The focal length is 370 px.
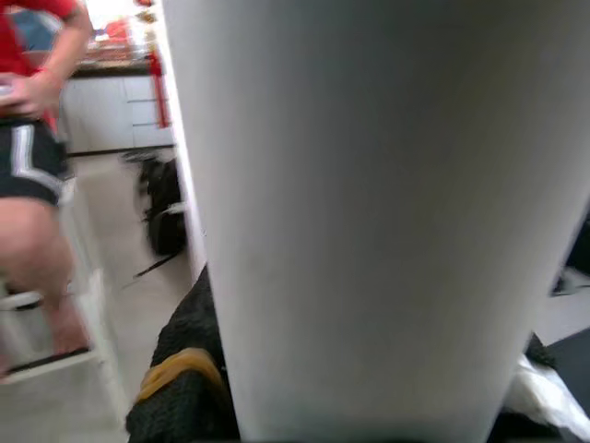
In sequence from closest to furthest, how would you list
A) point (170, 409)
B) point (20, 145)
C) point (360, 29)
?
point (360, 29) < point (170, 409) < point (20, 145)

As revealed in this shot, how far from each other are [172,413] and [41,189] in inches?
33.05

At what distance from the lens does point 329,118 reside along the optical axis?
42mm

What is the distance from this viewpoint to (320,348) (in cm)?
5.6

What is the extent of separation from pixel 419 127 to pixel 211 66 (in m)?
0.03

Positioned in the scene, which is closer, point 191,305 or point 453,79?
point 453,79

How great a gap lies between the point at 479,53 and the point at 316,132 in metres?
0.02

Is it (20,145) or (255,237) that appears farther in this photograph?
(20,145)

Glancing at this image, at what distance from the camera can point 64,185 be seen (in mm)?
812

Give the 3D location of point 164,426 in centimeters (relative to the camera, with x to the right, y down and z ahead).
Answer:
(-2.3, 3.5, 6.2)

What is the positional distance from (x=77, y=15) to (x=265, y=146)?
125.7 cm

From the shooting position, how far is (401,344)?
54 mm

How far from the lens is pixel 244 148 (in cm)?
4.7

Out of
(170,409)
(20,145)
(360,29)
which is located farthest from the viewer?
(20,145)

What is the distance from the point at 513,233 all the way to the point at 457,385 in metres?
0.03

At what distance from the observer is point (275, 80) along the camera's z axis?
0.138ft

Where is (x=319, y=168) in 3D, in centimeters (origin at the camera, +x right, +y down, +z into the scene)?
(0.2, -0.6, 4.4)

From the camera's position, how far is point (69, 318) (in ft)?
2.92

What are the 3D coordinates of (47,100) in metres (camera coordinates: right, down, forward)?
(-0.603, -0.285, 0.880)

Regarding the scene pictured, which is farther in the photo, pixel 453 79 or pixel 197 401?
pixel 197 401

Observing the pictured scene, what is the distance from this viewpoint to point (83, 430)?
0.90 m

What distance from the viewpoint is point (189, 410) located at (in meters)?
0.06
